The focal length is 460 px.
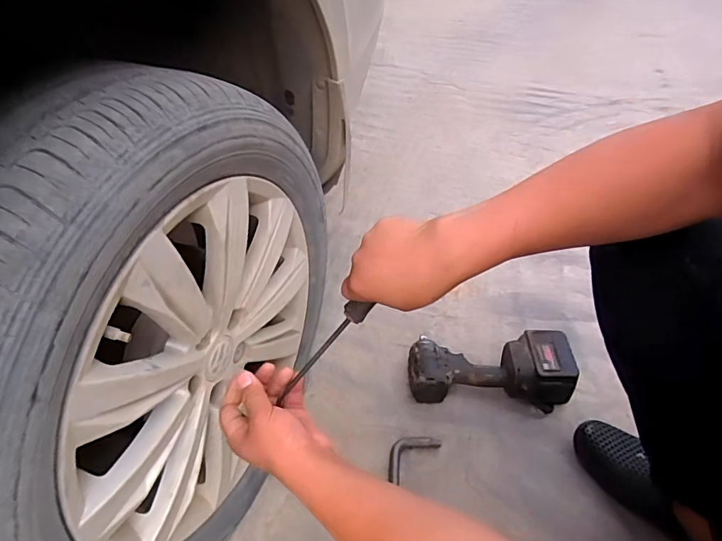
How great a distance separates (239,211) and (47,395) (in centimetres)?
26.1

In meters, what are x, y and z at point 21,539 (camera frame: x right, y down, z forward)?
(-0.233, 0.186, 0.323)

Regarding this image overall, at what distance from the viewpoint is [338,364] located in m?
0.844

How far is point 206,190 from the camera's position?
1.468 ft

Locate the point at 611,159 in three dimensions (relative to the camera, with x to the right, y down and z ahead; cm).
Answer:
(20.3, -9.0, 37.1)

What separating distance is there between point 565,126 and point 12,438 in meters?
1.674

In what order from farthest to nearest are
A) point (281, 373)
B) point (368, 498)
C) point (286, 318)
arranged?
point (286, 318)
point (281, 373)
point (368, 498)

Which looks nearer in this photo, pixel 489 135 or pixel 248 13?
pixel 248 13

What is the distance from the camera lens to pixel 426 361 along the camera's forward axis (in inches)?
30.83

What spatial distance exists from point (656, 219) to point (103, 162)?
43.4 centimetres

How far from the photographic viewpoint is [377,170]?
1.390m

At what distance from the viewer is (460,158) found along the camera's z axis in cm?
143.0

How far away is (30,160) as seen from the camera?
12.44 inches

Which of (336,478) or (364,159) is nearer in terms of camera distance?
(336,478)

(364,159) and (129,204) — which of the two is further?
(364,159)

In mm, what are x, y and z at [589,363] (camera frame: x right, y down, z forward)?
(429, 176, 854)

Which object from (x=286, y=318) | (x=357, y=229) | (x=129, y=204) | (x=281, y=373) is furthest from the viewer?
(x=357, y=229)

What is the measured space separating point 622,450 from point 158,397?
2.108 ft

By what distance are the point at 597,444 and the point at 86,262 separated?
2.343ft

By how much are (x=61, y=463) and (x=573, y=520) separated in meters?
0.637

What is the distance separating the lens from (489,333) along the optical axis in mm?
902

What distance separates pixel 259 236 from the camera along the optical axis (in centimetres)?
57.3

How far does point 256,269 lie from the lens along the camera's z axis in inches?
23.19
